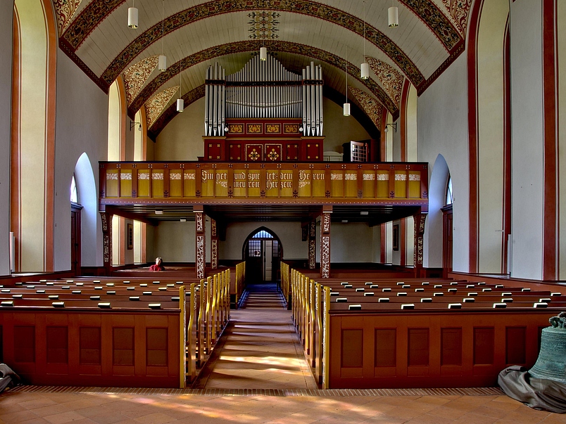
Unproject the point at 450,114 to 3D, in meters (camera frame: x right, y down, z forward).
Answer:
(4.12, -2.40, 12.63)

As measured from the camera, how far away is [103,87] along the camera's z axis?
14.0 meters

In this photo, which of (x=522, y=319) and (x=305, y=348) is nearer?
(x=522, y=319)

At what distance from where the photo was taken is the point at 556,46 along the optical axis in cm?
844

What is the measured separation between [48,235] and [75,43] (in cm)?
460

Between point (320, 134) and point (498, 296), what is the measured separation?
12.4 metres

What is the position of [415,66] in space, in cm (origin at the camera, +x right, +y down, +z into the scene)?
(370, -408, 1426)

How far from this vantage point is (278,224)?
2190cm

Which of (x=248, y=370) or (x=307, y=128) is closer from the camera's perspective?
(x=248, y=370)

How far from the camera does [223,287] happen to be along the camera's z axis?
9.54 meters

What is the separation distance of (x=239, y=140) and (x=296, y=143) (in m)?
2.07

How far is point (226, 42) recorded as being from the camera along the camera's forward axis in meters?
17.3

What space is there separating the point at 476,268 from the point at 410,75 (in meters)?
6.31

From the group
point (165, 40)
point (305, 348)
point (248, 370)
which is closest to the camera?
point (248, 370)

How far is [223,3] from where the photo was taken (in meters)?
14.4

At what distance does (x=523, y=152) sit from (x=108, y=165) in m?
10.3

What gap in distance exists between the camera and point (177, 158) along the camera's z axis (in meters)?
20.9

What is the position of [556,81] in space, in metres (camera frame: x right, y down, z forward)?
(4.45, -2.13, 8.43)

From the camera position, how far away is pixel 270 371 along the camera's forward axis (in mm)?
5959

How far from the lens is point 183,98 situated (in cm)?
1997

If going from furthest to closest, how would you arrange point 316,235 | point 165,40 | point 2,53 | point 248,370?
point 316,235 > point 165,40 > point 2,53 > point 248,370

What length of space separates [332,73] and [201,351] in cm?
1493
